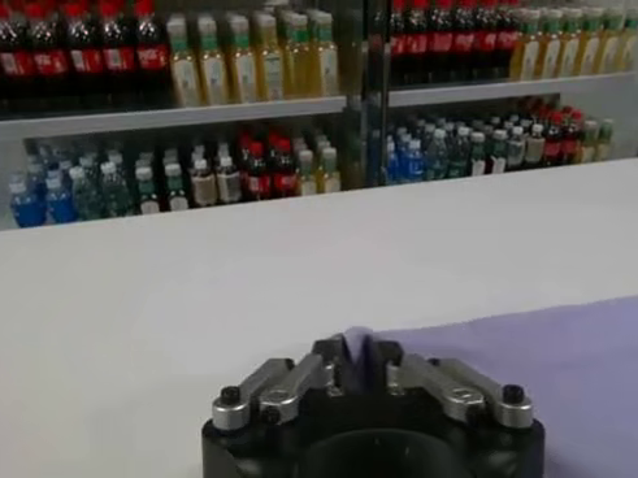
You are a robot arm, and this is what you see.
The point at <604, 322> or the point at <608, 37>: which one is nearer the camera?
Of the point at <604, 322> and the point at <608, 37>, the camera is closer to the point at <604, 322>.
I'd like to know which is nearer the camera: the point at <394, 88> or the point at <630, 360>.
Weighing the point at <394, 88> against the point at <630, 360> for camera distance, the nearer is the point at <630, 360>.
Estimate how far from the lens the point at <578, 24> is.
Measured from the camera, the point at <578, 24> is 4.0 feet away.
